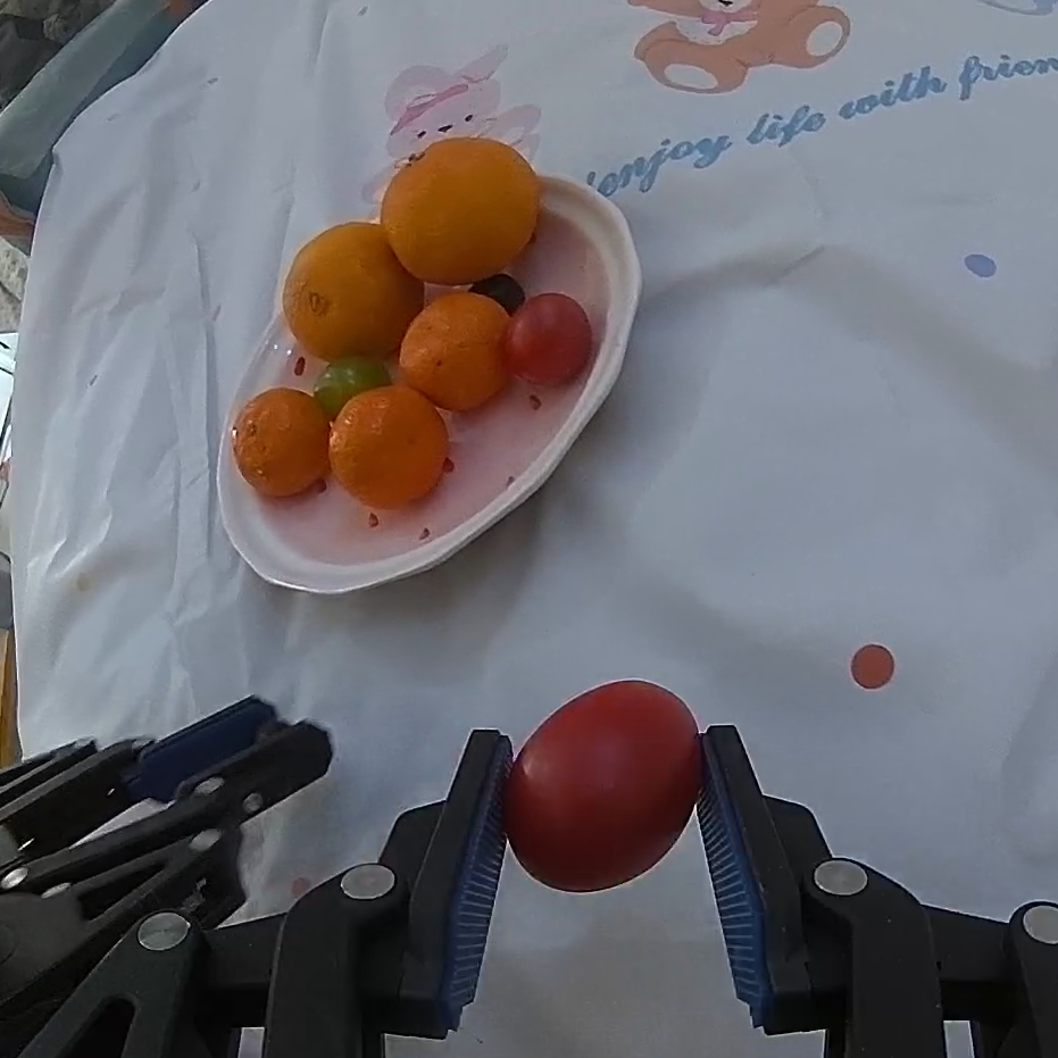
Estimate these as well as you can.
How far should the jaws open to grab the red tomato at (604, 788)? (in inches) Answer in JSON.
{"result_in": 1.5}
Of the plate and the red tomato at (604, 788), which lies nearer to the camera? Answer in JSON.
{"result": "red tomato"}
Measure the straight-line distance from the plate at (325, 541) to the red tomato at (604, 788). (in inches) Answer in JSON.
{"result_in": 7.5}
